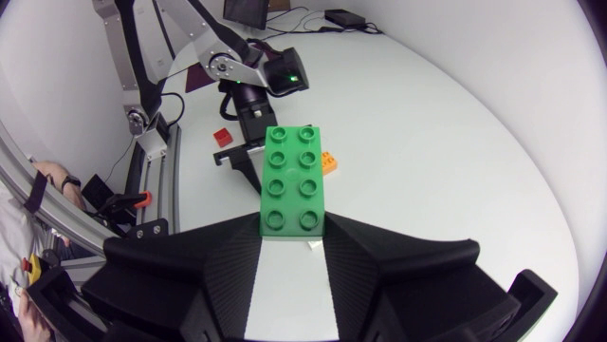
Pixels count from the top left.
depth to the surface at <270, 19>:
1.098 metres
depth at the surface at <421, 218>:
0.304 metres
the surface at <144, 247> range from camera:
0.040 metres
